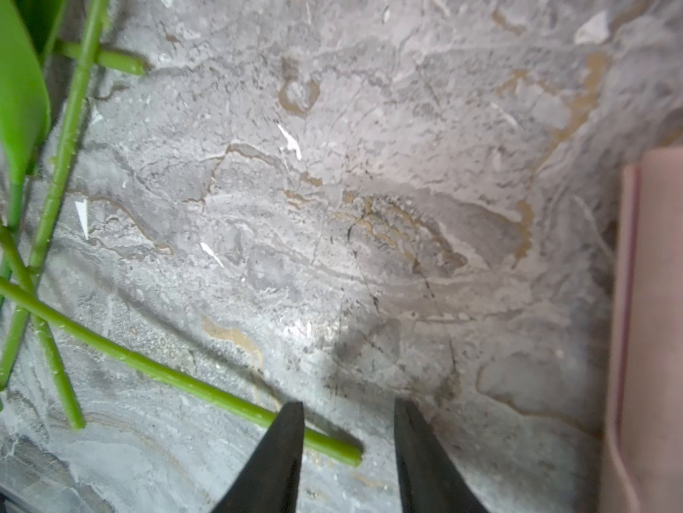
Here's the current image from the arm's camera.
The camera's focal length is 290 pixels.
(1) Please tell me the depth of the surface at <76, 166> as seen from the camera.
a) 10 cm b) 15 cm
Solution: b)
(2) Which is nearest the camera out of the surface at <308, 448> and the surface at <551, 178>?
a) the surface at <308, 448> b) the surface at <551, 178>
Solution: b)
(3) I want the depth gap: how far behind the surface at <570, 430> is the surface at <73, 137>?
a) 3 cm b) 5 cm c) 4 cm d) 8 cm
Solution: b)
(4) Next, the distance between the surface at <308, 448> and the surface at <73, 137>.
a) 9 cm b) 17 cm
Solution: b)
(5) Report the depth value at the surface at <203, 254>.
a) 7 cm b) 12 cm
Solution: b)
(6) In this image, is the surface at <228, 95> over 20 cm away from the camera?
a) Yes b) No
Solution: b)
